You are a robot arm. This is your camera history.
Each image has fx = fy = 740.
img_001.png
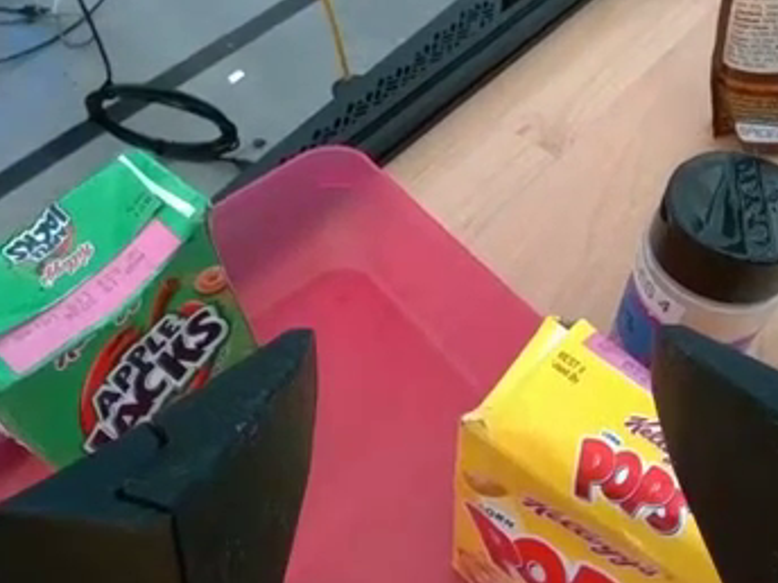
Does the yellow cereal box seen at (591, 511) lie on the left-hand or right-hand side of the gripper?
right
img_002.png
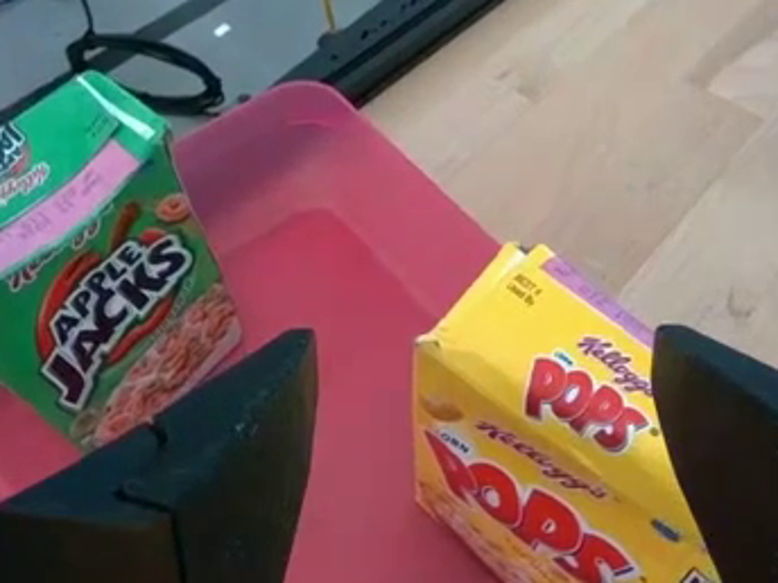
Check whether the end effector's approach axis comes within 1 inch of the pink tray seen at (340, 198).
no
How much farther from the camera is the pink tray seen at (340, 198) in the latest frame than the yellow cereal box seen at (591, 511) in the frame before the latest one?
6.8 inches
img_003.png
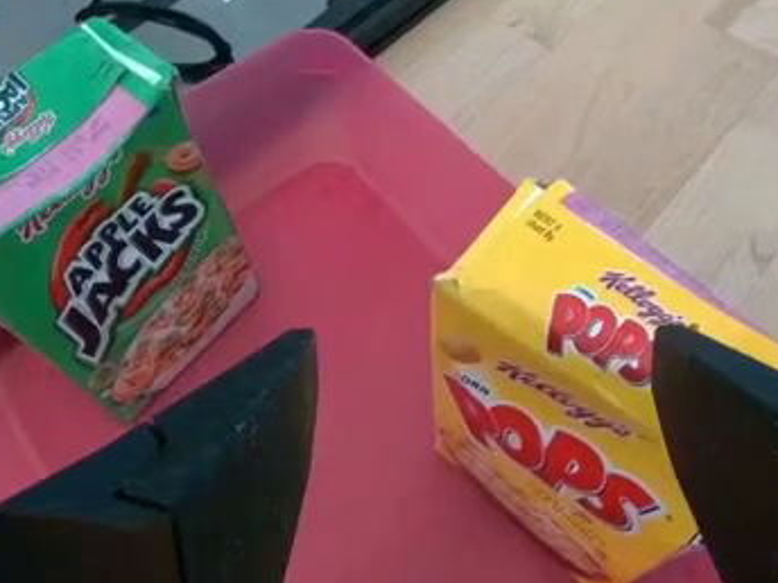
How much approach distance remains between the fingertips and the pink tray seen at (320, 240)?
around 7.5 inches
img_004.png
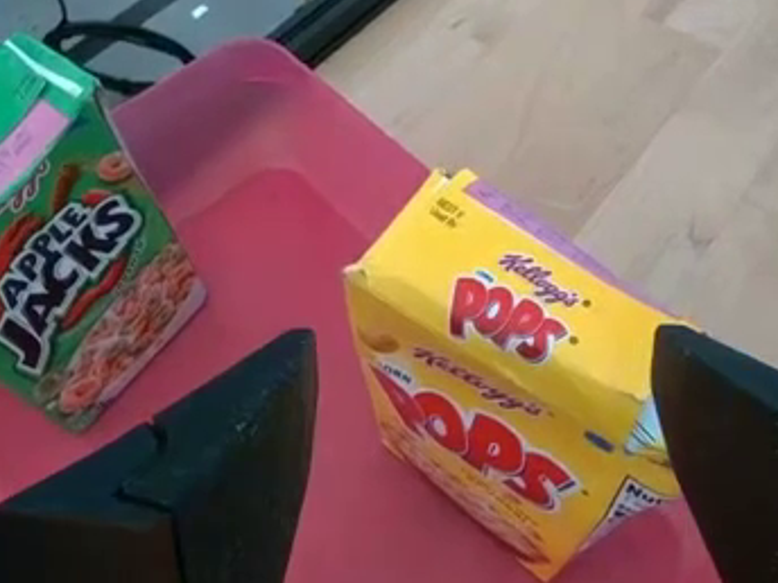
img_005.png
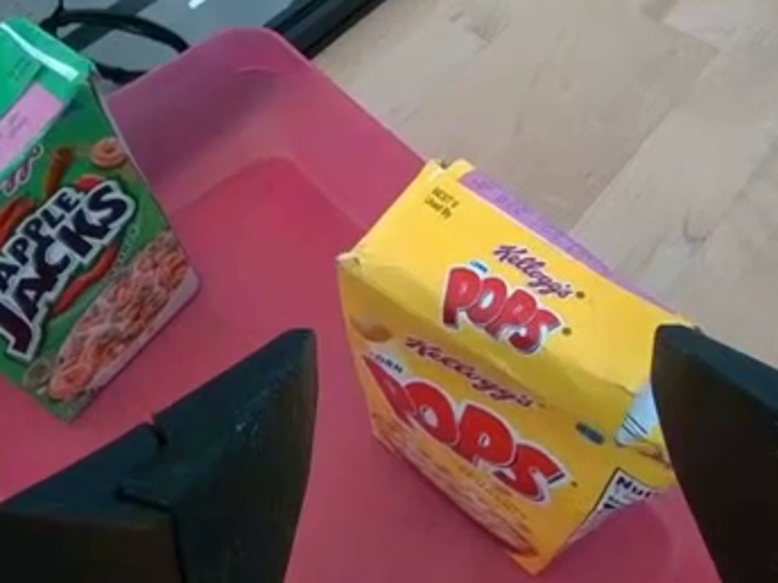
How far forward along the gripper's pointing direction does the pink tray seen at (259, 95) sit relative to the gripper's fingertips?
around 8.3 inches
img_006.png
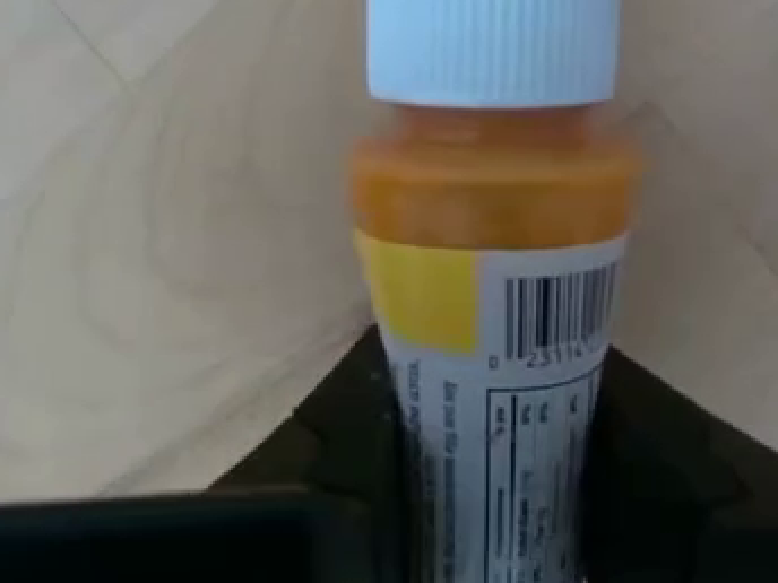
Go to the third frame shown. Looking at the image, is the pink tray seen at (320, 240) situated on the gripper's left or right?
left
